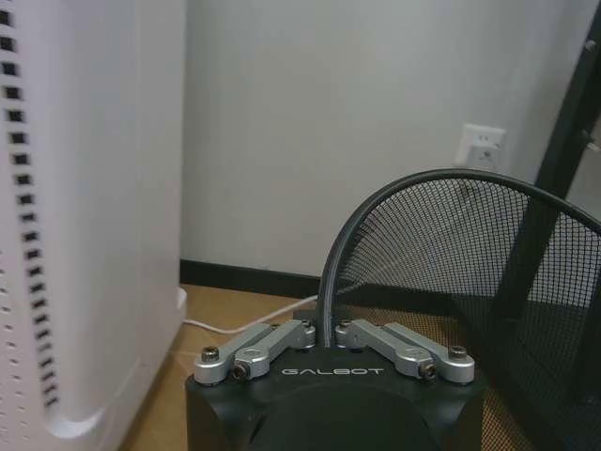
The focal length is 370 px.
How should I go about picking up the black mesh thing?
Grip it gently by its sturdy rim rather than pushing on the mesh, which could bend.

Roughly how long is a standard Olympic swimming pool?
An Olympic swimming pool is 50 metres long.

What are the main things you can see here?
White slotted casing, black mesh object, white cable, wall outlet, gripper

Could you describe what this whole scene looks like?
The gripper, marked GALBOT, is facing the corner of a room with a pale wall, a dark baseboard and a tan floor. A tall white casing with rows of slots and holes stands on the left, and a curved black mesh object with a dark rim is on the right. A white cable runs along the floor, and there is a white outlet on the wall.

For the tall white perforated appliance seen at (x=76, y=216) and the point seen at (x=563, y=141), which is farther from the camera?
The point seen at (x=563, y=141) is further away.

